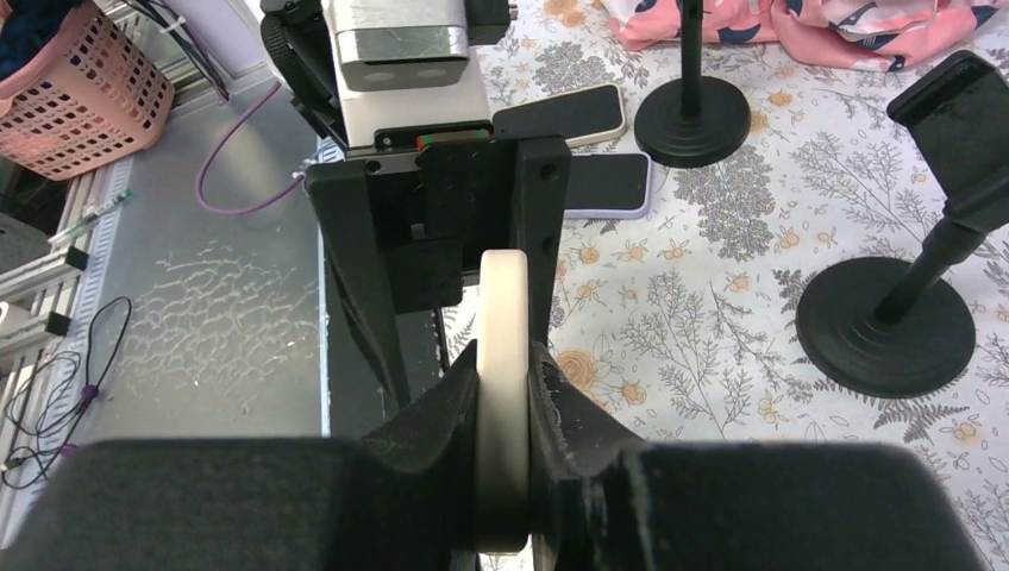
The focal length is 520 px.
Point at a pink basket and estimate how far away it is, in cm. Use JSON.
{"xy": [86, 100], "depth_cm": 72.3}
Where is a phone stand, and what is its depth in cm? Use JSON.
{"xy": [884, 321], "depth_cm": 37.1}
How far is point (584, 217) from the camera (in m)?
0.510
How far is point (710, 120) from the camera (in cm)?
50.3
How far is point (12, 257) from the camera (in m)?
1.847
